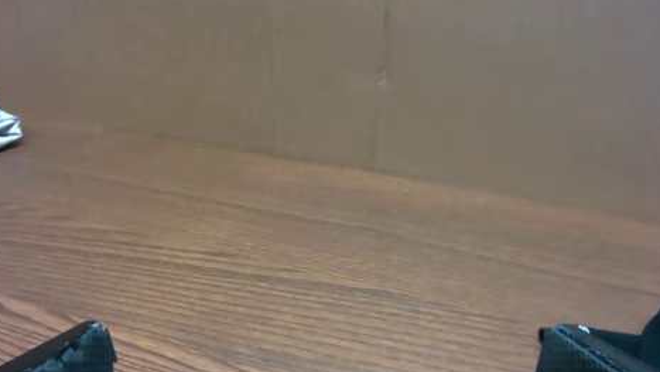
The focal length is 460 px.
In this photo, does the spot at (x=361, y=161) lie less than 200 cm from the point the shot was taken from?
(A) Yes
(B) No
(A) Yes
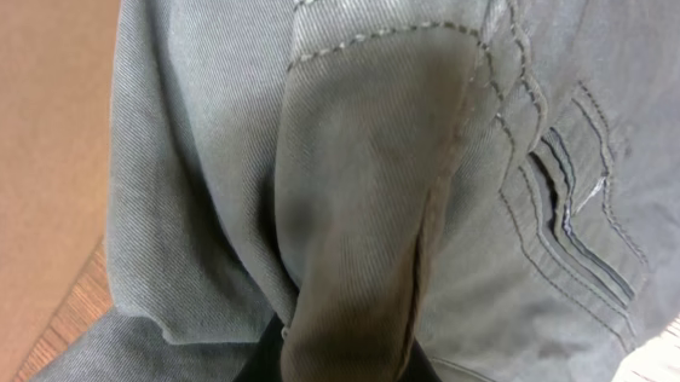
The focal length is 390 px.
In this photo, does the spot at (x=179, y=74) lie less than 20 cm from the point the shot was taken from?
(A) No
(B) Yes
(B) Yes
